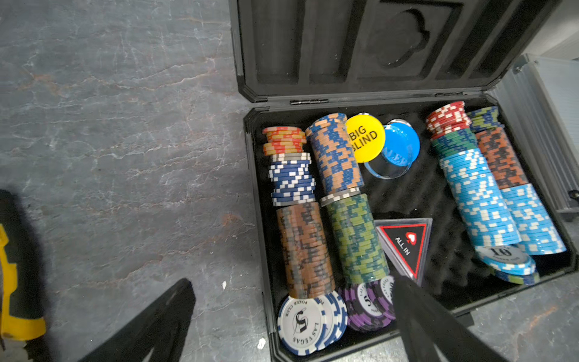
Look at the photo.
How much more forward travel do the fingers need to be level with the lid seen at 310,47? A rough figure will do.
About 15 centimetres, forward only.

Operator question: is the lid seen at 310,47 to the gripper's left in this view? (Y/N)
N

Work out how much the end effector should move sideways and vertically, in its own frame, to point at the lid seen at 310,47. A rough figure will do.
It's 2 centimetres to the right and 10 centimetres up in the gripper's frame.

